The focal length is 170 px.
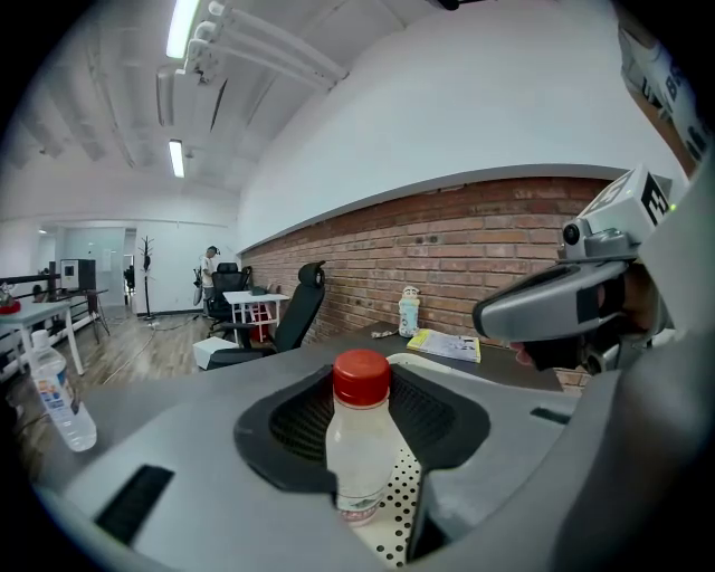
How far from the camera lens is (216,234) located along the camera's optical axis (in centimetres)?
333.6

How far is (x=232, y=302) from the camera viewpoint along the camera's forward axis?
1.348 meters

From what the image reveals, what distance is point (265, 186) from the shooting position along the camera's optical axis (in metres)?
2.041

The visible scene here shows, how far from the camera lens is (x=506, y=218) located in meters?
0.521

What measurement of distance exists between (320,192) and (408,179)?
0.691 m

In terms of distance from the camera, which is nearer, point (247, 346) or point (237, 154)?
point (247, 346)

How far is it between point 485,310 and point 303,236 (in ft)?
5.336

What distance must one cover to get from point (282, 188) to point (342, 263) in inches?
48.17

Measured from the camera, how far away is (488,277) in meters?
0.587

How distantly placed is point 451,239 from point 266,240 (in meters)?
2.178

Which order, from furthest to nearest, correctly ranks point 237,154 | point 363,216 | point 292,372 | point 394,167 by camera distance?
point 237,154
point 363,216
point 394,167
point 292,372

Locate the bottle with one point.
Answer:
(361, 447)

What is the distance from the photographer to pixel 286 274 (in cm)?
179.3

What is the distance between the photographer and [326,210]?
3.474 ft

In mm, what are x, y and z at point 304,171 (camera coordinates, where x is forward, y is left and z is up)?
(1276, 474, 981)

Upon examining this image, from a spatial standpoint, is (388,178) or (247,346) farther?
(247,346)

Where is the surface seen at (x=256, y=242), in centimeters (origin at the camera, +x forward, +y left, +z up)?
(222.7, 150.5, 60.2)

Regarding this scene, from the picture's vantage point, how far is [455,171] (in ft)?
1.737
